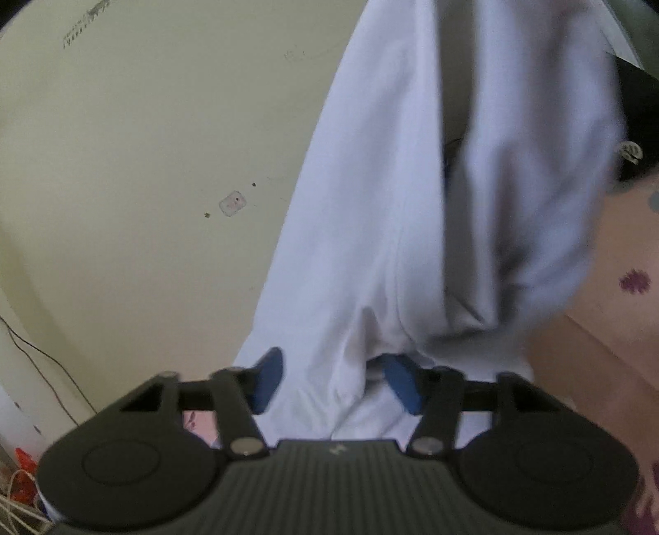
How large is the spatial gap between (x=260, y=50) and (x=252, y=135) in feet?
0.423

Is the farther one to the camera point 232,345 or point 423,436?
point 232,345

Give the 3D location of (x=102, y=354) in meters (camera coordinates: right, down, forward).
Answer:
(-0.438, 0.133, 0.439)

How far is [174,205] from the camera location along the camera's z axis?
0.377m

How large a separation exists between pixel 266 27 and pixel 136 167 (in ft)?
0.888

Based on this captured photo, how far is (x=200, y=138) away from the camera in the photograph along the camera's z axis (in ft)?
1.151

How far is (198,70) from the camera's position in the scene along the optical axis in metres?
0.317

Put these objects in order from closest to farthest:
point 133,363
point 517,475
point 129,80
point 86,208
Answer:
1. point 517,475
2. point 129,80
3. point 86,208
4. point 133,363

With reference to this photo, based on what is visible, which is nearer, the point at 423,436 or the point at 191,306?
the point at 423,436

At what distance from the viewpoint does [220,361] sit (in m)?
0.459

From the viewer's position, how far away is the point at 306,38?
31.5 cm

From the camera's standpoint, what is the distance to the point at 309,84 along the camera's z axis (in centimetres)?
33.9

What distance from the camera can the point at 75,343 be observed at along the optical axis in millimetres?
429

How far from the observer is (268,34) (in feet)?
1.012

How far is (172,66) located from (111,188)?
0.204 metres

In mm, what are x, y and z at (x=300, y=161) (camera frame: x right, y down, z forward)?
(-47, -157, 373)

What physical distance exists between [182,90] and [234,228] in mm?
219
